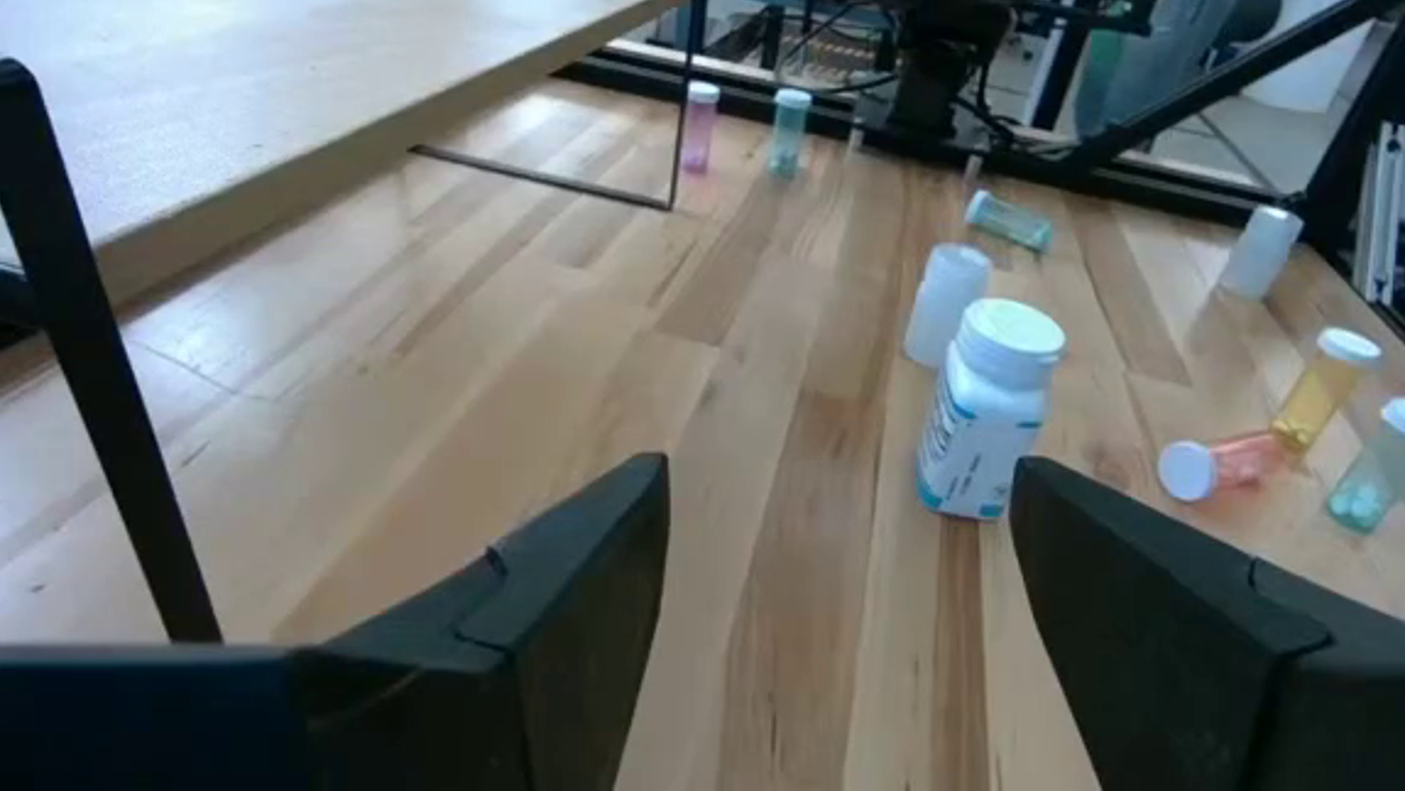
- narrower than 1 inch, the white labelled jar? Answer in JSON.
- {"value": false}
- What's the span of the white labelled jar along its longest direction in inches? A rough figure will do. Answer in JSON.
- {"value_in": 4}
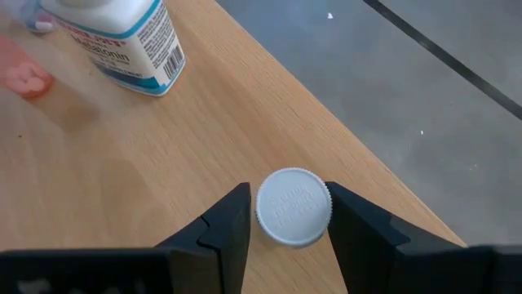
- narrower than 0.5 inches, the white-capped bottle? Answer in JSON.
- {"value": false}
